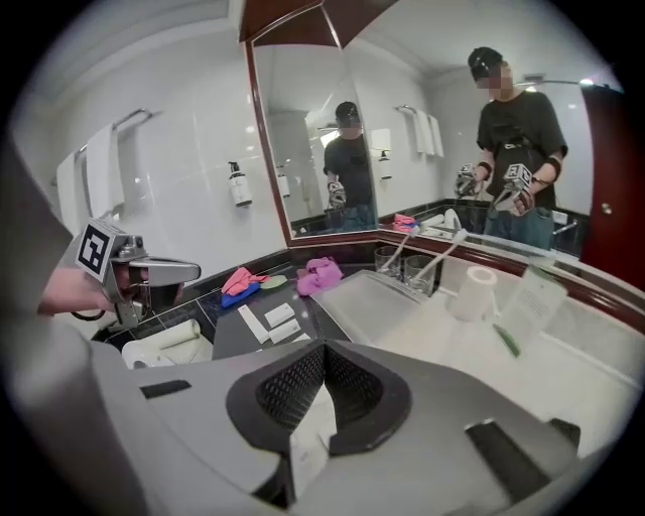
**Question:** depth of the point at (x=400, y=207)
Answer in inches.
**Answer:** Approximately 38.5 inches.

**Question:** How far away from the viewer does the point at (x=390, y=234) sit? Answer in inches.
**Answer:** Depth: 18.0 inches.

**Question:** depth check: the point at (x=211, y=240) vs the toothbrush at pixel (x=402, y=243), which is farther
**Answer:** It's the point at (x=211, y=240).

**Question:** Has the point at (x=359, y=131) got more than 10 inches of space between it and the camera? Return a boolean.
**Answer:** true

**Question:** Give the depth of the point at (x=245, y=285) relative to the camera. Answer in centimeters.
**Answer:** Around 54.7 centimeters.

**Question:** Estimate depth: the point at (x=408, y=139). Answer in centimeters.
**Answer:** The depth is 85.1 centimeters.

